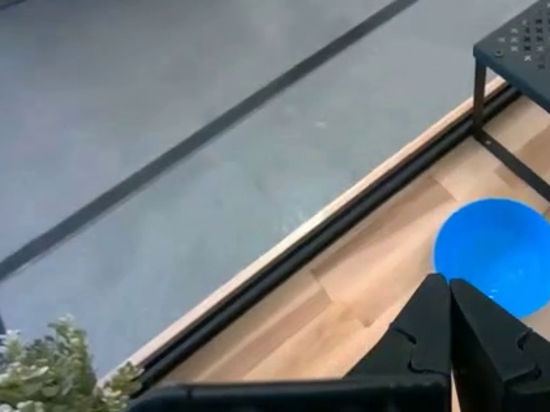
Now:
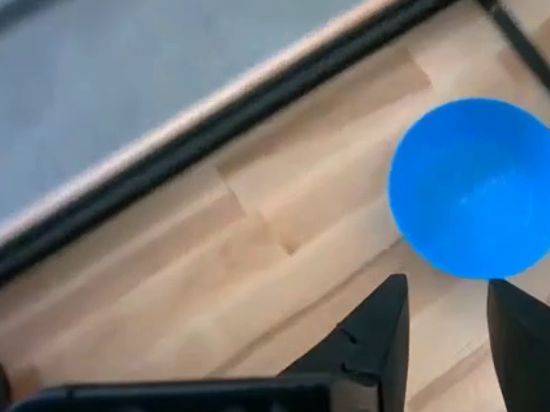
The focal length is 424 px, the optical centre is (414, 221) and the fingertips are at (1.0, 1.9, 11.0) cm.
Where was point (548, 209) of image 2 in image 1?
[548, 267]
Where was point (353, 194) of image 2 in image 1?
[409, 277]
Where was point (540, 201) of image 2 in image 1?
[542, 263]
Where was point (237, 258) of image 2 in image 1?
[329, 334]
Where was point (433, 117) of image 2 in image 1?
[457, 217]
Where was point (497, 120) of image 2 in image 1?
[501, 213]
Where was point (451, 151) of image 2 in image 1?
[474, 239]
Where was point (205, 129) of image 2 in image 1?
[301, 248]
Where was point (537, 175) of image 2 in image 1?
[537, 245]
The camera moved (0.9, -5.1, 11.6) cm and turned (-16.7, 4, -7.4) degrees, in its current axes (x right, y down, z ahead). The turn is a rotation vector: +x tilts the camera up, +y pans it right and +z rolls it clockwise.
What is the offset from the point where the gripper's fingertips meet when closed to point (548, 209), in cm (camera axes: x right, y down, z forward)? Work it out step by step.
Match in image 1: (548, 267)
Lens distortion: small
With the camera's turn undone = (548, 267) rotated by (16.7, -4, 7.4) degrees = (518, 158)
Parallax in y = 158 - 209 = -51 px
Pixels from centre = 158 - 221 = -63 px
Depth = (focal length × move down - pixels from centre × move ahead) / parallax = (424 × (-5.1) - (-63) × 11.6) / (-51) = (-2162.4 - (-730.8)) / (-51) = -1431.6 / (-51) = 28.1 cm
Right of the camera = (x - centre x) × depth / focal length = (548 - 414) × 28.1 / 424 = 8.9 cm
Down from the camera = (y - centre y) × depth / focal length = (209 - 221) × 28.1 / 424 = -0.8 cm
Offset = (right, down, depth) - fingertips = (8.9, -0.8, 28.1) - (1.0, 1.9, 11.0) = (7.9, -2.7, 17.1) cm
Between the fingers? no
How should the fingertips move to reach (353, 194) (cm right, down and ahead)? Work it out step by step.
Match in image 1: (409, 277)
Lens distortion: small
With the camera's turn undone = (409, 277) rotated by (16.7, -4, 7.4) degrees = (380, 150)
Parallax in y = 150 - 194 = -44 px
Pixels from centre = 150 - 221 = -71 px
Depth = (focal length × move down - pixels from centre × move ahead) / parallax = (424 × (-5.1) - (-71) × 11.6) / (-44) = (-2162.4 - (-823.6)) / (-44) = -1338.8 / (-44) = 30.4 cm
Right of the camera = (x - centre x) × depth / focal length = (353 - 414) × 30.4 / 424 = -4.4 cm
Down from the camera = (y - centre y) × depth / focal length = (194 - 221) × 30.4 / 424 = -1.9 cm
Offset = (right, down, depth) - fingertips = (-4.4, -1.9, 30.4) - (1.0, 1.9, 11.0) = (-5.4, -3.8, 19.4) cm
Between the fingers? no
